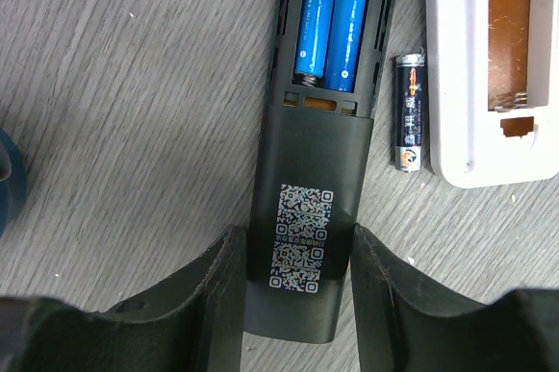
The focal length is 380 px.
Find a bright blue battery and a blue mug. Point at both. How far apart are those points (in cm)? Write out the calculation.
Bright blue battery: at (353, 12), depth: about 12.1 cm
Blue mug: at (13, 189), depth: about 13.1 cm
Offset across the image: about 13.1 cm
Depth offset = 13.1 - 12.1 = 1.0 cm
Straight-line distance = sqrt(offset across the image^2 + depth offset^2) = sqrt(13.1^2 + 1.0^2) = 13.1 cm
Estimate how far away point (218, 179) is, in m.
0.146
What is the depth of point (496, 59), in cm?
13.1
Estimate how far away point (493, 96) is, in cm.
13.3
